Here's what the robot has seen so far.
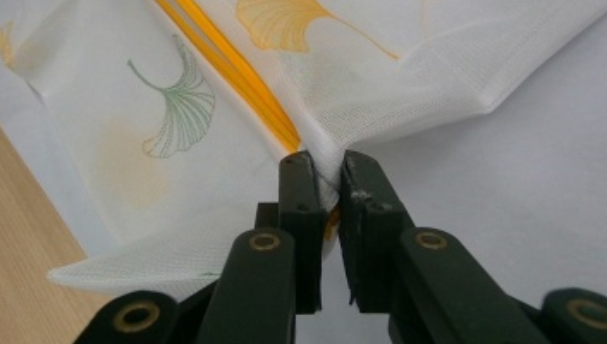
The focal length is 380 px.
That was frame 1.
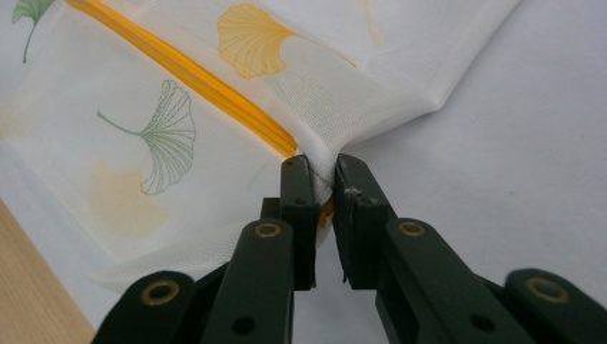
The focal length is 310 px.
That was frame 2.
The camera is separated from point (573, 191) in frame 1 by 12.7 cm.
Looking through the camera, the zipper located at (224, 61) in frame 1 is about 16.2 cm away.
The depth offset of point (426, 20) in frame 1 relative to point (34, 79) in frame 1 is -5.4 cm.
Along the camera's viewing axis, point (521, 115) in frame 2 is 12.5 cm out.
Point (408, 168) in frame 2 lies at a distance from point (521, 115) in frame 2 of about 4.9 cm.
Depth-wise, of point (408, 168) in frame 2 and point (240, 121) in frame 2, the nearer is point (408, 168) in frame 2.
